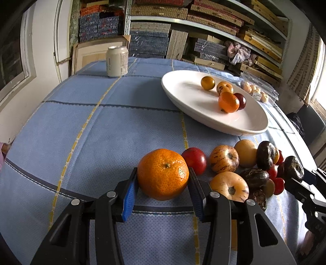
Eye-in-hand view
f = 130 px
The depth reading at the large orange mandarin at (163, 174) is 3.7 in.
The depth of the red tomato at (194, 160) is 4.9 in.
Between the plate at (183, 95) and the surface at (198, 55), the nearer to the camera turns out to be the plate at (183, 95).
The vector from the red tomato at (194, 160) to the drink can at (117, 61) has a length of 12.3 in.
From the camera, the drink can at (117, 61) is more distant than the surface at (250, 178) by 6.2 in.
